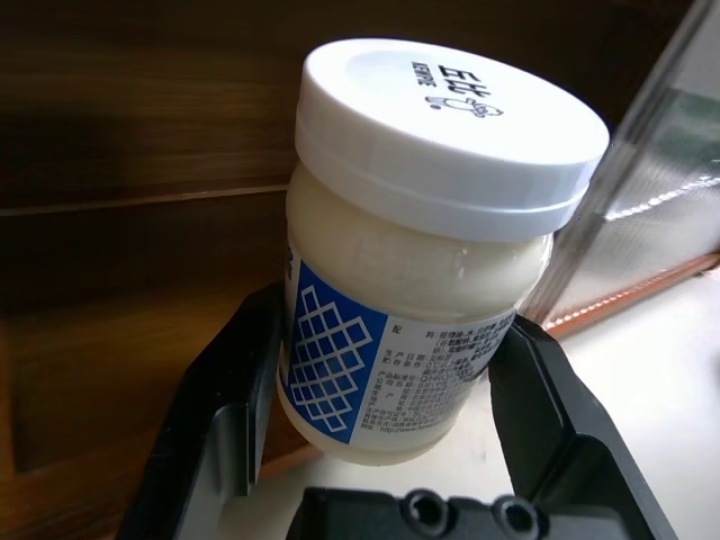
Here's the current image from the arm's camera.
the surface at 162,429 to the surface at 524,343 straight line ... 6.6 cm
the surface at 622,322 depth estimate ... 22.9 cm
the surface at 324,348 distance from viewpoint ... 8.4 cm
